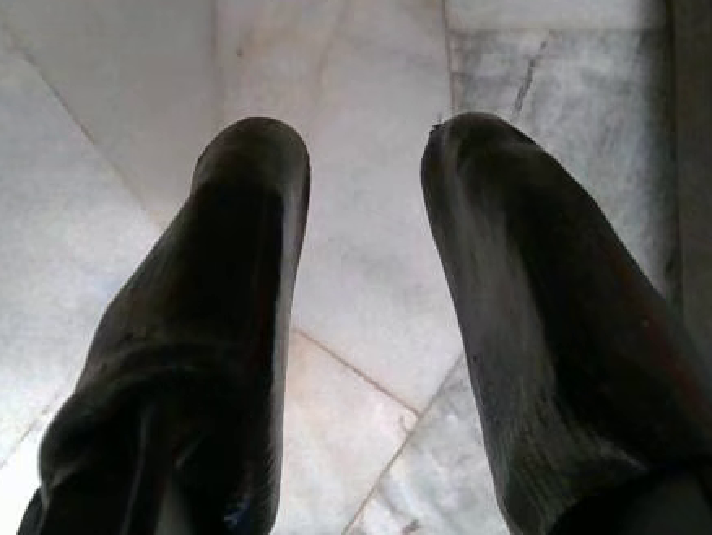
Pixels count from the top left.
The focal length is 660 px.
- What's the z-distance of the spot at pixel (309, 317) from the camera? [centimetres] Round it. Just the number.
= 67
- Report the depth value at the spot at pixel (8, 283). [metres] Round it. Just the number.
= 0.62
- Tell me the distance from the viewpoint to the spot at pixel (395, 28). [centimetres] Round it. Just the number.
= 66
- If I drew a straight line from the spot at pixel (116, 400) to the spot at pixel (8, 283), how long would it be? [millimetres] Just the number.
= 595
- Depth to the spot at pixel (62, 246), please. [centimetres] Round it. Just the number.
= 62
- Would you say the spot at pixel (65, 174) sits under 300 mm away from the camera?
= No
